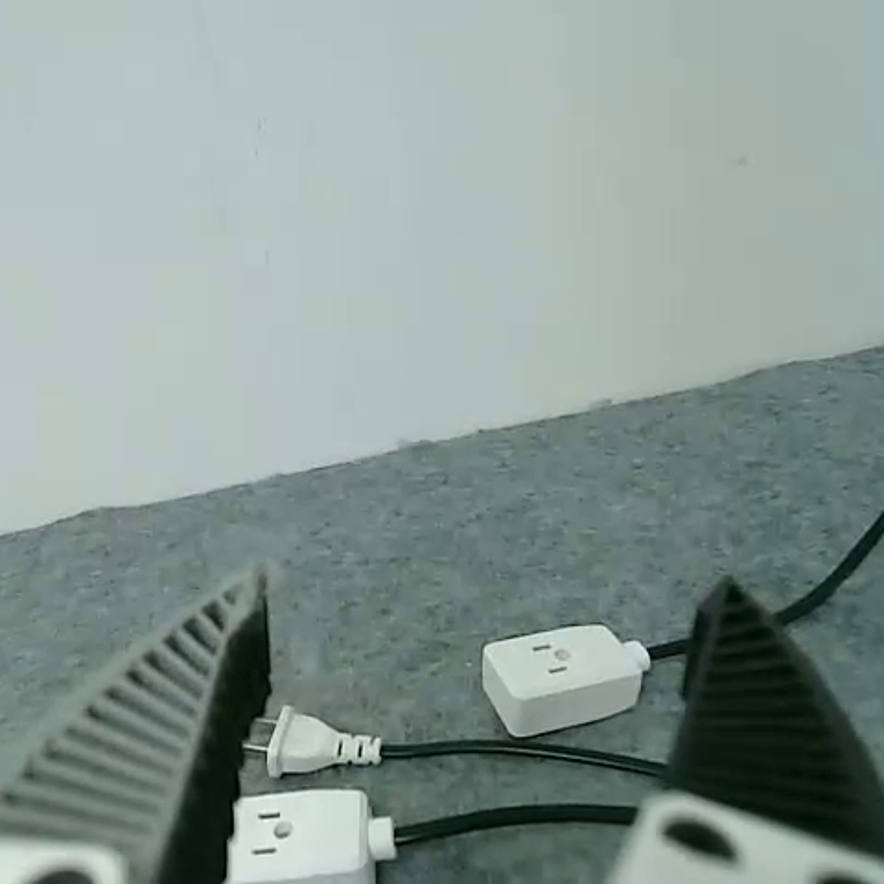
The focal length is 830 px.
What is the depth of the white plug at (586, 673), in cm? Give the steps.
Physical size: about 6.0 cm
Edges: (486, 693), (649, 661)
Size in pixels = sqrt((649 - 486)^2 + (693 - 661)^2) = 166 px
Depth = focal length * physical size / size in pixels = 830 * 6.0 / 166 = 30.0 cm
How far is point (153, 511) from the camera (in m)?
0.47
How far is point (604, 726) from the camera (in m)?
0.29
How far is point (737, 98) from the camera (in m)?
0.44
